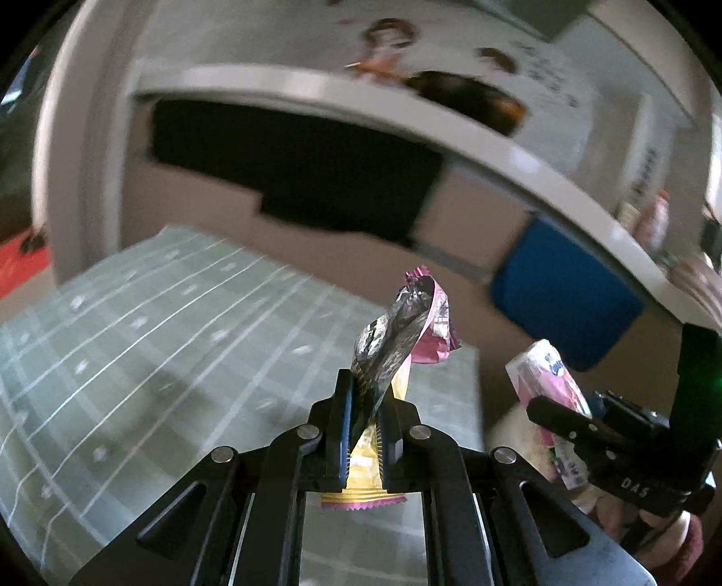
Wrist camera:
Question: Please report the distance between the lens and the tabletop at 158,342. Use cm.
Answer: 24 cm.

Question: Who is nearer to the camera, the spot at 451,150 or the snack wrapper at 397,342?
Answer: The snack wrapper at 397,342.

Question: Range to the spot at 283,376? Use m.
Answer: 0.28 m.

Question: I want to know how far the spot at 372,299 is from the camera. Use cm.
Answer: 50 cm.

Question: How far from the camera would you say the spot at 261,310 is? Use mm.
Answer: 362 mm.

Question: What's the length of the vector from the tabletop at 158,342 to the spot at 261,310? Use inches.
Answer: 6 in.

